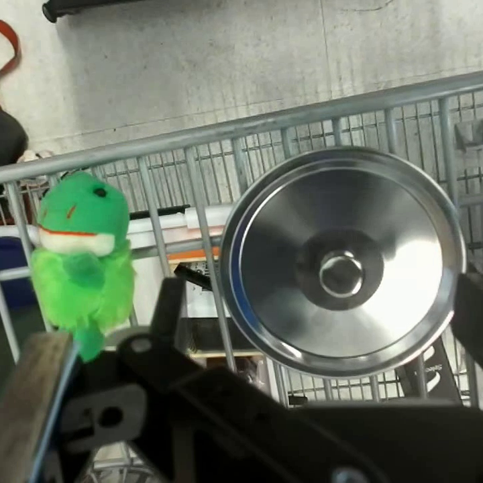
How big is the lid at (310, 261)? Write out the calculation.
Actual size: about 10.6 cm
Opposite edges: (221, 261), (465, 261)
Size in the image = 465 - 221 = 244 px
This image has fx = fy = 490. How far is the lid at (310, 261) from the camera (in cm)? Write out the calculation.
Depth = focal length * actual size / size in the image = 490 * 10.6 / 244 = 21.3 cm
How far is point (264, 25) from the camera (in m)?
0.878
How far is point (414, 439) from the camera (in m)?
0.091
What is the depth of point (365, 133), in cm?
84.1
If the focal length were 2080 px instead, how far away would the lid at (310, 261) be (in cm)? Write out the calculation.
Depth = focal length * actual size / size in the image = 2080 * 10.6 / 244 = 90.4 cm
